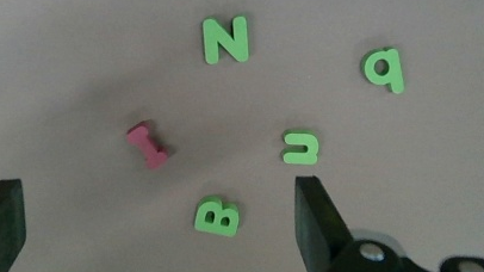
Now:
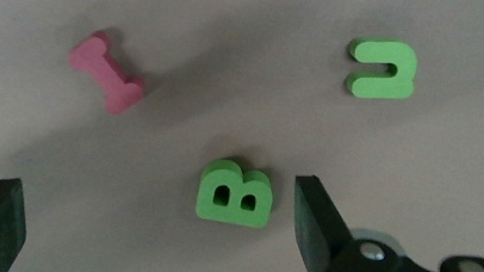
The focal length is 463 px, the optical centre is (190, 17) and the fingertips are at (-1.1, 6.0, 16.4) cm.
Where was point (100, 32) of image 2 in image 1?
[144, 122]
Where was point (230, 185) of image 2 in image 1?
[215, 211]
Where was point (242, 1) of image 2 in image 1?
[224, 108]
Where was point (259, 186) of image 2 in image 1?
[231, 212]
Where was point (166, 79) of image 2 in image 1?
[180, 149]
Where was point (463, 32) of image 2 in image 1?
[344, 129]
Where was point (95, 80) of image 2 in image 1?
[140, 149]
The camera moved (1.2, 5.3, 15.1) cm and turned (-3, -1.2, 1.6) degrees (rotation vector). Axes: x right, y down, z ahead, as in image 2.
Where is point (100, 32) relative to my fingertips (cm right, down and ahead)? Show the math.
Same point in image 1: (144, 122)
Lens distortion: small
Without the rotation = (144, 122) rotated by (3, 1.2, -1.6) degrees = (157, 98)
Parallax in y = 98 - 32 = 66 px
Pixels from centre = 98 - 17 = 81 px
Depth = (focal length · move down - pixels from centre · move ahead) / parallax = (463 · 5.3 - 81 · 15.1) / 66 = (2453.9 - 1223.1) / 66 = 1230.8 / 66 = 18.6 cm
Right of the camera = (x - centre x) · depth / focal length = (100 - 190) · 18.6 / 463 = -3.6 cm
Down from the camera = (y - centre y) · depth / focal length = (32 - 17) · 18.6 / 463 = 0.6 cm
From the fingertips = (right, down, depth) - fingertips = (-3.6, 0.6, 18.6) - (-1.1, 6.0, 16.4) = (-2.5, -5.4, 2.2) cm
Between the fingers? no
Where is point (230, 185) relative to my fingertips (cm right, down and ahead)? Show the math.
Same point in image 1: (215, 211)
Lens distortion: small
Without the rotation = (215, 211) rotated by (3, 1.2, -1.6) degrees = (229, 182)
Parallax in y = 182 - 185 = -3 px, too small to triangulate
Estimated depth ≈ 19.2 cm
Right of the camera = (x - centre x) · depth / focal length = (230 - 190) · 19.2 / 463 = 1.7 cm
Down from the camera = (y - centre y) · depth / focal length = (185 - 17) · 19.2 / 463 = 7.0 cm
From the fingertips = (right, down, depth) - fingertips = (1.7, 7.0, 19.2) - (-1.1, 6.0, 16.4) = (2.8, 1.0, 2.8) cm
Between the fingers? no
